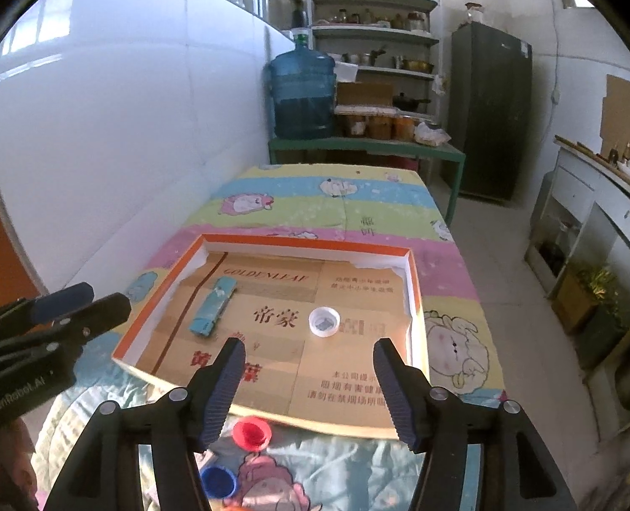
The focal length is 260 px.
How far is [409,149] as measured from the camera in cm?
91.2

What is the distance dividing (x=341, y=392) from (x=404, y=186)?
509mm

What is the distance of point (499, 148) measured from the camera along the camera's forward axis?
4.980ft

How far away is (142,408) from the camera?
0.062 metres

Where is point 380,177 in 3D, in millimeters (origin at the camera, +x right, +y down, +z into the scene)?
(165, -198, 621)

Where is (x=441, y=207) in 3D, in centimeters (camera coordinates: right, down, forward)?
(87.5, -34.2, 163.7)

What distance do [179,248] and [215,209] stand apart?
14.1 centimetres

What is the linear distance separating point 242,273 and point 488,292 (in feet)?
3.687

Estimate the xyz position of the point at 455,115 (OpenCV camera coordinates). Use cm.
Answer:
(107.9, -110.2, 158.0)

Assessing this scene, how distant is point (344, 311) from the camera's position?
27.3 centimetres

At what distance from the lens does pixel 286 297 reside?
291 mm

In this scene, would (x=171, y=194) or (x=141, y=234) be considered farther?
(x=171, y=194)

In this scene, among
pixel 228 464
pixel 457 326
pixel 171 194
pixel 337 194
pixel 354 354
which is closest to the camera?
pixel 228 464

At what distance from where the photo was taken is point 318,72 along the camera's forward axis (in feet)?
2.720

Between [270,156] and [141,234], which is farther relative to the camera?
[270,156]

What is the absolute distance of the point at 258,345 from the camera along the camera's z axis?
242mm

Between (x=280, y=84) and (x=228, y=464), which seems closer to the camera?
(x=228, y=464)

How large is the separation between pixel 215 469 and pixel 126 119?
464 mm

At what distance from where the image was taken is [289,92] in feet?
2.925

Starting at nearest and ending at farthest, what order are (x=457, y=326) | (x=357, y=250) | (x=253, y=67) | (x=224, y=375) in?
(x=224, y=375) < (x=457, y=326) < (x=357, y=250) < (x=253, y=67)

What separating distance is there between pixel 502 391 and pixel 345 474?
6.78 inches

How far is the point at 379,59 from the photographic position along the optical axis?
1.603 meters

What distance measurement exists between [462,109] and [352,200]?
67.64 inches
